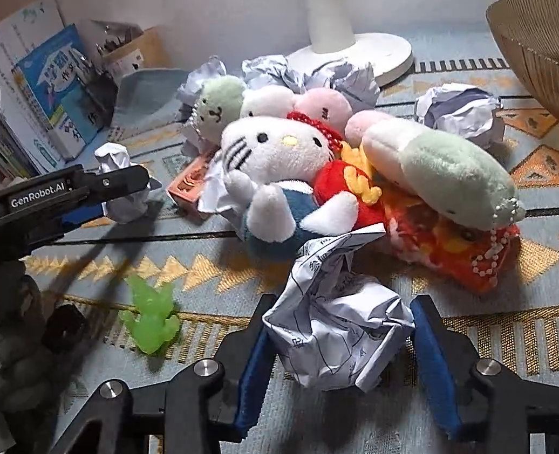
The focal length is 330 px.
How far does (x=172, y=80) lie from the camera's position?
17.75 inches

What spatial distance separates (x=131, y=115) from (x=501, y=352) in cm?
52.5

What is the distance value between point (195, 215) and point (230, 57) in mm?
319

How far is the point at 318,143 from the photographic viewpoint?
0.15m

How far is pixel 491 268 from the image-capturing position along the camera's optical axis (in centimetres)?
11.5

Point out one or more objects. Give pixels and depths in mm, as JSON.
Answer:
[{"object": "white desk lamp", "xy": [339, 47], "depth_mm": 330}, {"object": "Hello Kitty", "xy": [280, 165], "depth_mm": 139}, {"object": "small green toy", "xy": [153, 311], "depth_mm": 180}, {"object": "green-and-white plush", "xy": [442, 165], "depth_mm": 100}]

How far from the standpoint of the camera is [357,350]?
4.14 inches

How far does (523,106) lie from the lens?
0.20 meters

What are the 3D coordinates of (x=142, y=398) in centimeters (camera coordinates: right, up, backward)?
(-3.8, -4.4, -7.5)

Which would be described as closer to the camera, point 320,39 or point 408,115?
point 408,115

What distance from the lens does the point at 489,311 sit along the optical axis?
0.12 meters

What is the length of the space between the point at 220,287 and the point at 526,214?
177mm

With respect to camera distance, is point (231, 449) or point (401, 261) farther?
point (401, 261)

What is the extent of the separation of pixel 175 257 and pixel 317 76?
0.16 meters

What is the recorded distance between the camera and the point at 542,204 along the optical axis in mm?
141

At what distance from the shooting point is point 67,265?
0.28 m

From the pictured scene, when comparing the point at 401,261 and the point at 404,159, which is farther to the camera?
the point at 401,261

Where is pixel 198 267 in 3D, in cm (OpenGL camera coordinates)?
(-5.2, -2.6, -20.9)
